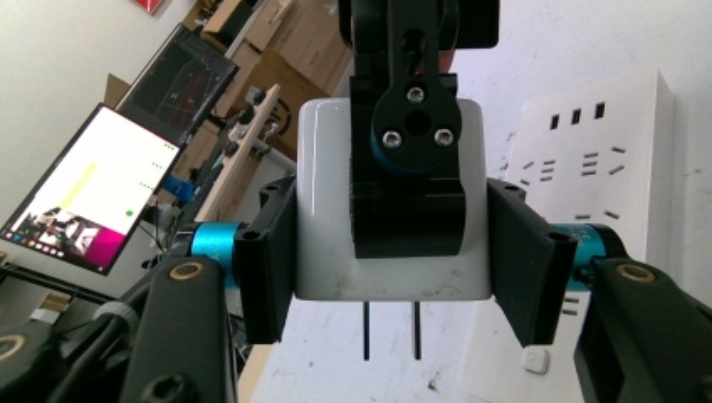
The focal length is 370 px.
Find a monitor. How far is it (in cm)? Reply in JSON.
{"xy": [73, 222], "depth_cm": 155.4}
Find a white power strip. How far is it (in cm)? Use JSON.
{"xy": [591, 153], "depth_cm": 21.7}
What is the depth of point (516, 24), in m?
0.39
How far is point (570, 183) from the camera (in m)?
0.22
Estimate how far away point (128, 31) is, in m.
2.37
